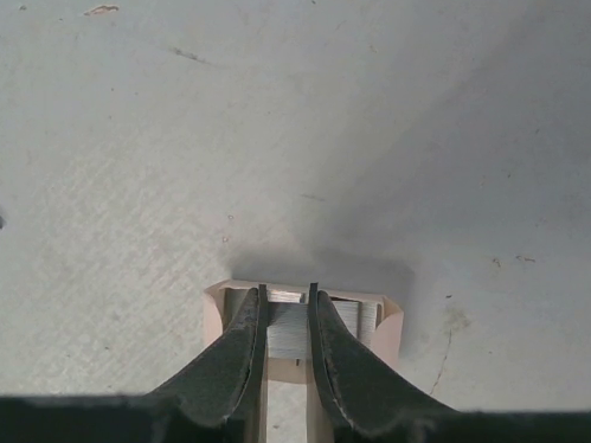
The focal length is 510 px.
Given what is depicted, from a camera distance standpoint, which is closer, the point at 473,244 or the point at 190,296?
the point at 473,244

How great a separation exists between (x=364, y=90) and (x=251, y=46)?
3.7cm

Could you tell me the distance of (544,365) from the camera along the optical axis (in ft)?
0.56

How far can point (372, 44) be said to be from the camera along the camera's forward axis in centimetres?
15.2

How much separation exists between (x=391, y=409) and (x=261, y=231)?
11.1 centimetres

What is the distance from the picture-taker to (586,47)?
14.4 centimetres

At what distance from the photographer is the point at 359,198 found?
16.5 cm

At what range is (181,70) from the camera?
0.536 ft

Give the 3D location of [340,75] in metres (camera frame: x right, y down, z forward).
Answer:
(0.014, -0.044, 0.156)

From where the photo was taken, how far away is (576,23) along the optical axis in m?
0.14

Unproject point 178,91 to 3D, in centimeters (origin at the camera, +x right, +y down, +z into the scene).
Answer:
(-3.8, -4.1, 16.5)

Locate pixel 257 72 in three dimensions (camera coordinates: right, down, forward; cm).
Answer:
(-1.2, -4.6, 16.0)

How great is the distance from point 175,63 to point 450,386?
14.3 cm

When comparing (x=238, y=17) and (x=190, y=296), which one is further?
(x=190, y=296)

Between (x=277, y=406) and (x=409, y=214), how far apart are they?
88mm

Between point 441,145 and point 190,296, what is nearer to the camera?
point 441,145

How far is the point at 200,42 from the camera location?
6.30 inches

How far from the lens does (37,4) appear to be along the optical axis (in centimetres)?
16.5

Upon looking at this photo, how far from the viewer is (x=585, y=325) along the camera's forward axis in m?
0.16

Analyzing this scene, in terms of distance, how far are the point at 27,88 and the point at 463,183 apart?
147 millimetres

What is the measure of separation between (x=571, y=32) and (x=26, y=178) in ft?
0.59
